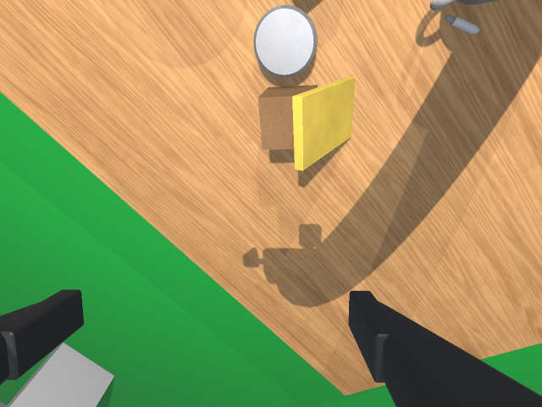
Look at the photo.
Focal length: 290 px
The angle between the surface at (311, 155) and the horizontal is 63 deg.
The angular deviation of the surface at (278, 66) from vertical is 90 deg.
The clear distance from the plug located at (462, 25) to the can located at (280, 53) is 161mm.
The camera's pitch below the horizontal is 59 deg.
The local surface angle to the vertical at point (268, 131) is 90 deg.
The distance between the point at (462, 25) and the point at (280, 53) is 231mm.
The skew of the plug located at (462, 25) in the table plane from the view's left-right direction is 21 deg.
